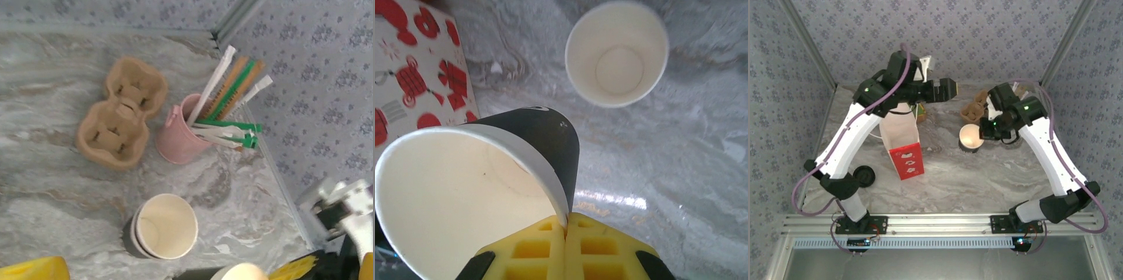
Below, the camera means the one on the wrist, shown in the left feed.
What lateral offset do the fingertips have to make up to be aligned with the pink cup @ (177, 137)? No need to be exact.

left: 6 cm

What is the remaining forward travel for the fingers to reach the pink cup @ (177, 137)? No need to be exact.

~41 cm

